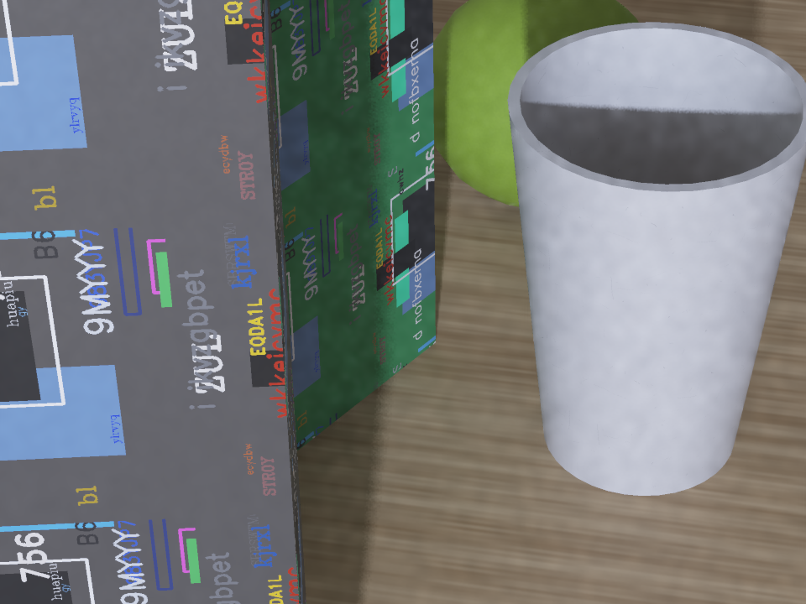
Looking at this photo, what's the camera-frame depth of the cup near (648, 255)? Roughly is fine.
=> Approx. 53 cm
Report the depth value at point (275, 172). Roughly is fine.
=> Approx. 38 cm
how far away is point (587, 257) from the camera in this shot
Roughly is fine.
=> Approx. 54 cm
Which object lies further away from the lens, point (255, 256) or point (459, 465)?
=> Point (459, 465)
